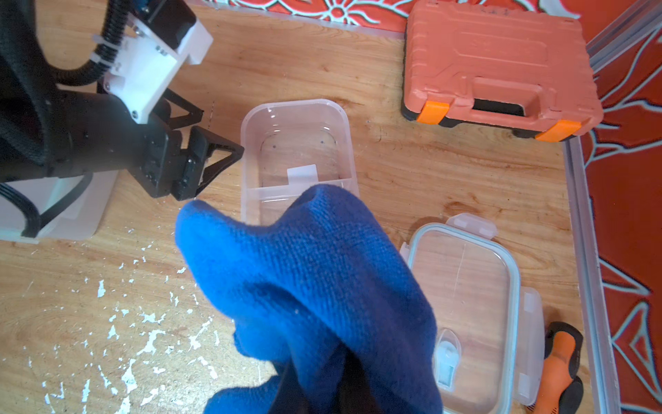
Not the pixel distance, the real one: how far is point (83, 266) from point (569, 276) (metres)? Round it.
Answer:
Approx. 0.66 m
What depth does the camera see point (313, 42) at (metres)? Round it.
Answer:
Approx. 0.42 m
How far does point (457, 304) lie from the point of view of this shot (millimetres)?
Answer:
Approx. 304 mm
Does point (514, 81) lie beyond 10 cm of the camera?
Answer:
Yep
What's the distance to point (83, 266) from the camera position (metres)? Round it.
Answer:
Approx. 0.31 m
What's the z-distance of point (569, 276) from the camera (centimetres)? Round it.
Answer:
Approx. 32 cm
